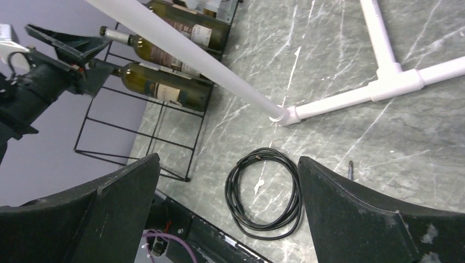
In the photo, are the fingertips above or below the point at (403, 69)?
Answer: Below.
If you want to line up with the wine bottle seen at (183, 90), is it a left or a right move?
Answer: Left.
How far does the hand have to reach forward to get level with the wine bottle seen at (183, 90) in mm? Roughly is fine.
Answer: Roughly 353 millimetres.
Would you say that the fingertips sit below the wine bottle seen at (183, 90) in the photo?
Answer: Yes.
